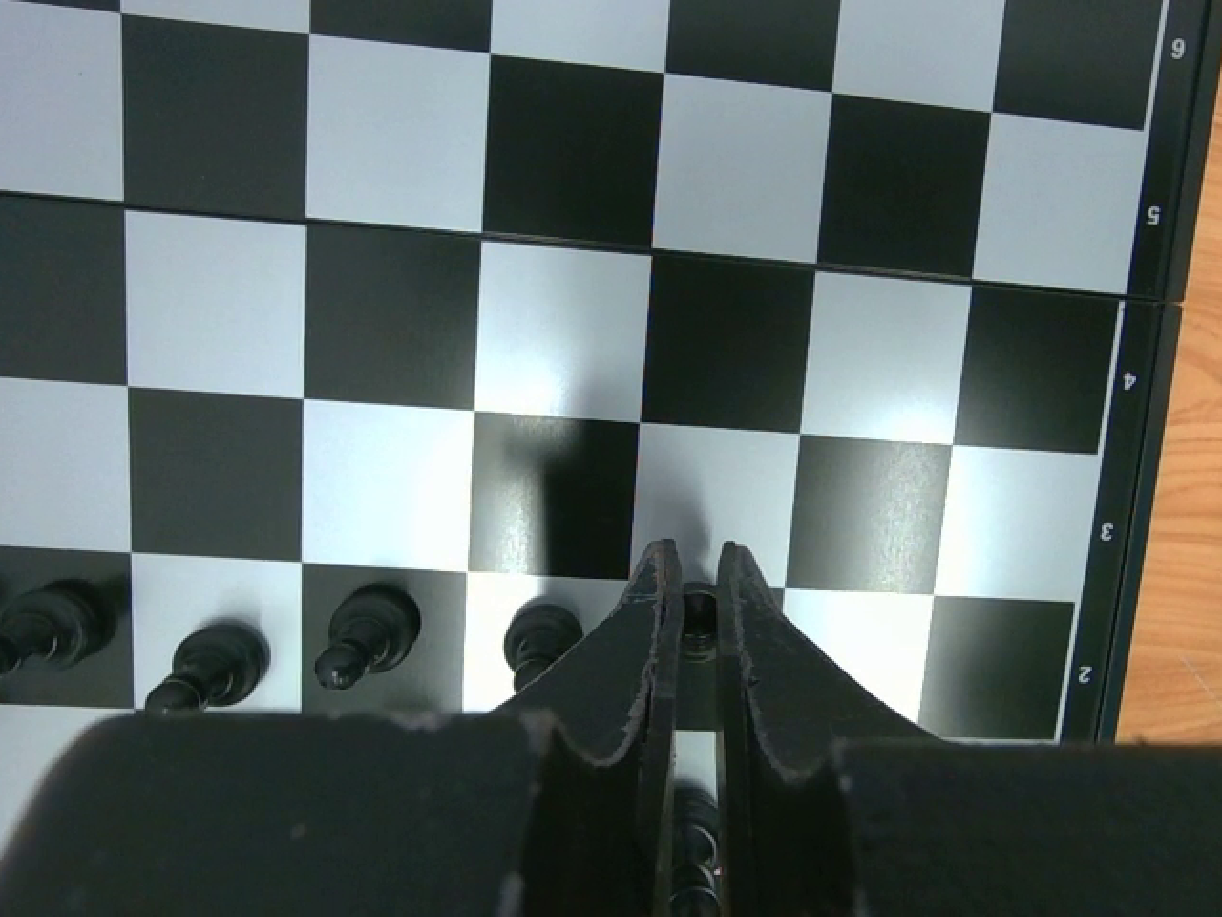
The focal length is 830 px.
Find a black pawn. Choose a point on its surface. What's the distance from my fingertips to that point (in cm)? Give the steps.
Where the fingertips would meet: pixel (700, 563), depth ≈ 14.9 cm
Black pawn: pixel (375, 625), depth ≈ 15.3 cm
Ahead = object depth - fingertip depth = 15.3 - 14.9 = 0.4 cm
Right of the fingertips ≈ -6.1 cm
Down from the fingertips ≈ 1.2 cm
Total distance = √(ahead² + right² + down²) = √(0.4² + (-6.1)² + 1.2²) = 6.2 cm
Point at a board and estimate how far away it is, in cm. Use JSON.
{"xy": [432, 297], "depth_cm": 15.3}
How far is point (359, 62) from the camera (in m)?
0.15
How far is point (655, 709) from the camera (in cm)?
8.0
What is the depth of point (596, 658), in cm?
9.3
